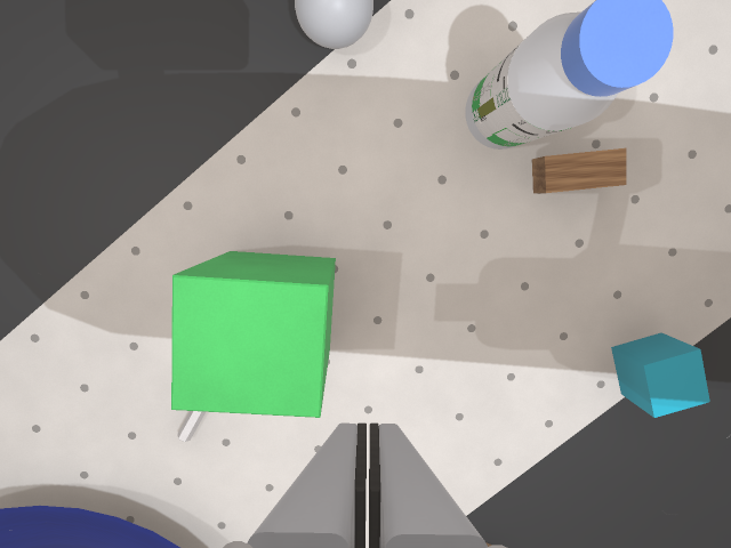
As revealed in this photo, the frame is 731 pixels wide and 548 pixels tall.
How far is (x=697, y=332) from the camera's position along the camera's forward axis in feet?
0.95

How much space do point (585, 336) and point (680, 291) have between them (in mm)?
64

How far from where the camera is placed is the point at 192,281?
18.2 centimetres

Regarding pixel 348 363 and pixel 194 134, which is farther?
pixel 348 363

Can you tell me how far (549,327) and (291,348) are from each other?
0.17 meters

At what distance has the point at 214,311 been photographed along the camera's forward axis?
18.5 cm

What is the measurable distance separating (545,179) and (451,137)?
0.188 ft

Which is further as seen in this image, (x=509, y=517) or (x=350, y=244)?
(x=509, y=517)

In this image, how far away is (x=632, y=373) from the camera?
0.891ft

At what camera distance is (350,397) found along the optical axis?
0.29 meters

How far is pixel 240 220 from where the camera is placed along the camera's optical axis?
26.9 cm

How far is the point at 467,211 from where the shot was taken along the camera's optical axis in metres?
0.27

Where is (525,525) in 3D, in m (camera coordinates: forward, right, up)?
(0.307, 0.107, -0.168)

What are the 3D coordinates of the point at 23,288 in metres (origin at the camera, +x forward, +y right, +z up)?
(0.272, -0.202, -0.008)

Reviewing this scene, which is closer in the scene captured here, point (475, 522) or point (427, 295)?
point (427, 295)

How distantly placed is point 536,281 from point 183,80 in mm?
235

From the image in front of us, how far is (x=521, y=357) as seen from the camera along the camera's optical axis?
28.7 cm
